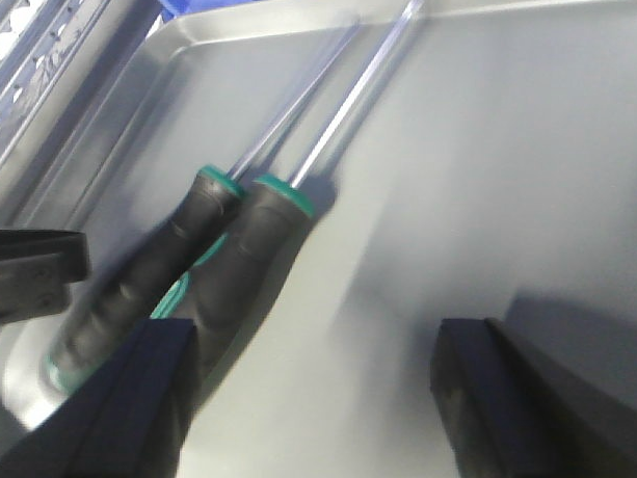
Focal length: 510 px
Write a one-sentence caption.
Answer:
Two screwdrivers with black and green handles lie side by side in a grey tray, near dark gripper fingers.
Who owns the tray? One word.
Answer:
Unknown
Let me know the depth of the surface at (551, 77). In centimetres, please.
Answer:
18.6 centimetres.
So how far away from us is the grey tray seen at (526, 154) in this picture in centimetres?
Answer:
About 17.9 centimetres.
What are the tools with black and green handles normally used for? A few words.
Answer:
turning screws
